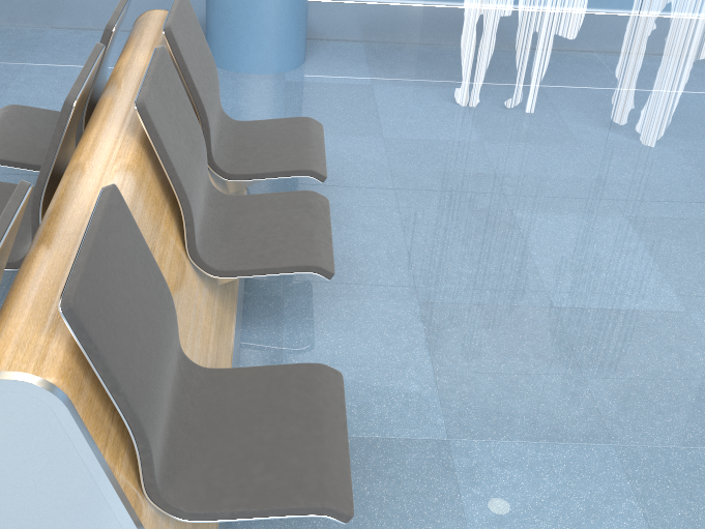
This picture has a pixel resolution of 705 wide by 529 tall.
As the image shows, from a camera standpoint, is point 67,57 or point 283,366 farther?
point 67,57

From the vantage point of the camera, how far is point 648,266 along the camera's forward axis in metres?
3.70

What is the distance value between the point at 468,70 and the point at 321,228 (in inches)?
91.6

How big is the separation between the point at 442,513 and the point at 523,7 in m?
3.09

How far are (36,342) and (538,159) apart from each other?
129 inches

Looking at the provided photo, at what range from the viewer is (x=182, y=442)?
2028mm

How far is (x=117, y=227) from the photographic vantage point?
1.94m

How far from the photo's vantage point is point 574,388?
2.98 meters

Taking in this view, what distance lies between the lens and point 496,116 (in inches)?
195

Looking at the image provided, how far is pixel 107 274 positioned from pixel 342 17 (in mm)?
4319

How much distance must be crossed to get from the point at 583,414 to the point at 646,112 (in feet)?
7.60

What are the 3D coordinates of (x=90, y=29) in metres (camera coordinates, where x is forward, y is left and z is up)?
(5.73, 1.65, 1.48)

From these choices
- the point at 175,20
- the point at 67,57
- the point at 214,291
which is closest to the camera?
the point at 214,291

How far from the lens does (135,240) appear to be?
2.02 m

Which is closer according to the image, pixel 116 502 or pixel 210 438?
pixel 116 502

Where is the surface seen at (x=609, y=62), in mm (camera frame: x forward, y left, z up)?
(5863, -1582, 1246)

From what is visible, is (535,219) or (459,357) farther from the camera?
(535,219)

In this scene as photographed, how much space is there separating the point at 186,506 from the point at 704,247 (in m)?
2.73

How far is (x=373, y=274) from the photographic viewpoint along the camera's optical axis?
137 inches

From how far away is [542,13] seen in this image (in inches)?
188

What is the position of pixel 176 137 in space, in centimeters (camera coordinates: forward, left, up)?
(264, 51, 37)

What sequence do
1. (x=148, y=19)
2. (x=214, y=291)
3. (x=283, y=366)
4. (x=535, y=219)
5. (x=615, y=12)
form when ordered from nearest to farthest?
(x=283, y=366)
(x=214, y=291)
(x=148, y=19)
(x=535, y=219)
(x=615, y=12)

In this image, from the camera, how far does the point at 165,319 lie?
6.78ft
